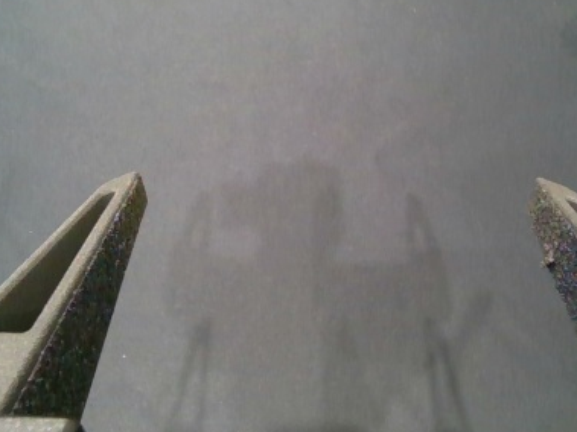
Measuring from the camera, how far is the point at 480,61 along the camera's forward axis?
28.4 cm

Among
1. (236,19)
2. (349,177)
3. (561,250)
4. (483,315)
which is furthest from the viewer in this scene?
(236,19)

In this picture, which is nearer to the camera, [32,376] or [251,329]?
[32,376]

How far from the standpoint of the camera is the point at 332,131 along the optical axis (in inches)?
10.62

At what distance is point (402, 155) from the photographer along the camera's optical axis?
10.35 inches

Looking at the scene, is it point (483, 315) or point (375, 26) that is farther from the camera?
point (375, 26)

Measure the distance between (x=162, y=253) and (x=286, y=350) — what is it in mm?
78

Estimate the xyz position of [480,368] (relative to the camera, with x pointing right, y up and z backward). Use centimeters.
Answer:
(8.7, -6.9, -22.3)

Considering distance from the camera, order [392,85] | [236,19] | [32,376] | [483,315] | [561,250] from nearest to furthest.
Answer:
[32,376]
[561,250]
[483,315]
[392,85]
[236,19]

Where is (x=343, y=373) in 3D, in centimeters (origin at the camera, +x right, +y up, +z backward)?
(2.5, -7.1, -22.4)

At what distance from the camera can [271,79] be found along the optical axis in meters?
0.28

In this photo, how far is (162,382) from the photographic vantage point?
0.23 meters

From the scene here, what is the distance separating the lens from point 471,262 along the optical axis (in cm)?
24.1

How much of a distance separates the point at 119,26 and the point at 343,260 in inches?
7.83

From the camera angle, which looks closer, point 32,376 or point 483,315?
point 32,376

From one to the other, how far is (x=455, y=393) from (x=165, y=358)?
0.13m

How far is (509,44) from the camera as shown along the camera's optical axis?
0.29 meters

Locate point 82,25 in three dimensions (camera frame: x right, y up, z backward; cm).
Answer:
(-12.7, 11.8, -30.2)

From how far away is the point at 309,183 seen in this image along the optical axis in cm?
25.9

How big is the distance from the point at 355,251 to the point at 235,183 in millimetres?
72

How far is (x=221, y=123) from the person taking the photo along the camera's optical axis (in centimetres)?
27.4

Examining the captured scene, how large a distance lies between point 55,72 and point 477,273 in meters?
0.26

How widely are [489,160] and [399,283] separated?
0.279 ft
